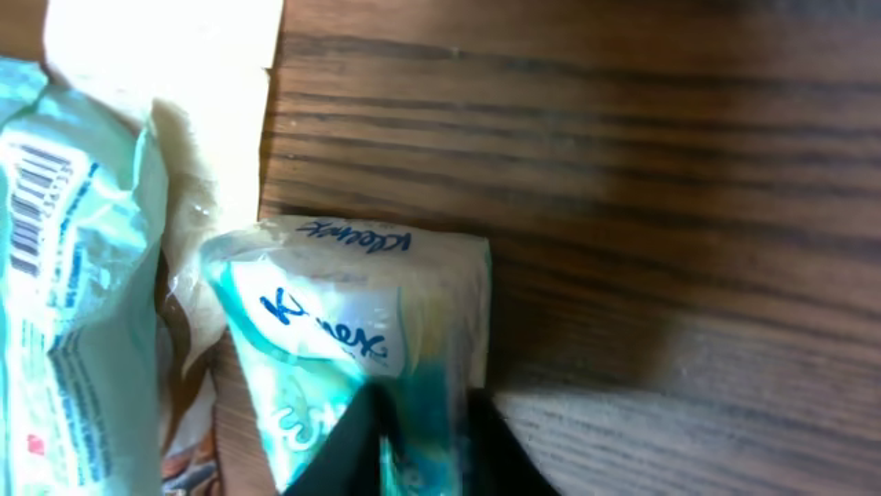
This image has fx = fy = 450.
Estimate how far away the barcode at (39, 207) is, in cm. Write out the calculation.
Physical size ≈ 2.4 cm
Opposite edges: (39, 148), (39, 274)
Size in the image = 274 − 148 = 126 px
Distance = focal length × physical size ÷ size in the image = 450 × 2.4 ÷ 126 = 8.6 cm
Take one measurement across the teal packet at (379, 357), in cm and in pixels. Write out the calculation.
Physical size ≈ 5.1 cm
Opposite edges: (237, 352), (485, 361)
Size in the image = √((485 − 237)² + (361 − 352)²) = 248 px
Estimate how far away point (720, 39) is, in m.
0.06
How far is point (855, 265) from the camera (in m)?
0.07
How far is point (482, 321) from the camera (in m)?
0.09
